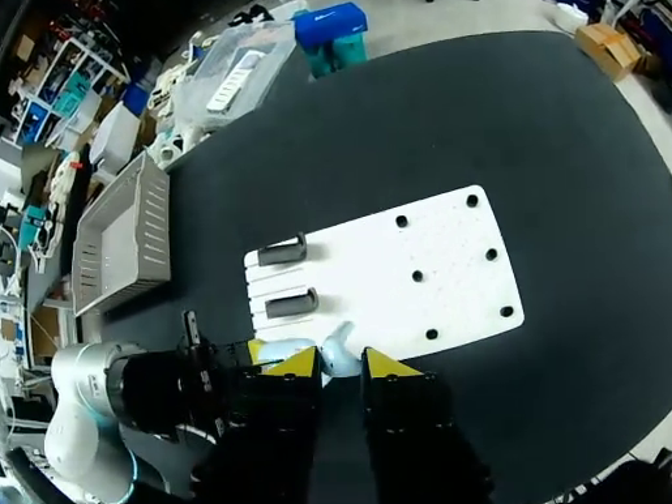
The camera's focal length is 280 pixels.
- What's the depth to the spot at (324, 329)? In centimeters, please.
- 29.0 centimeters.
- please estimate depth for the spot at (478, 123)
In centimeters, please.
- 28.8 centimeters.
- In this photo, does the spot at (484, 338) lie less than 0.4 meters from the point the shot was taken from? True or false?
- True.
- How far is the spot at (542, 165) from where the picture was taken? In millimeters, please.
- 252 millimeters.
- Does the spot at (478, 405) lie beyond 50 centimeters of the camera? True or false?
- False.
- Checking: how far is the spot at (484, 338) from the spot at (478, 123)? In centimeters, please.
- 25.9 centimeters.
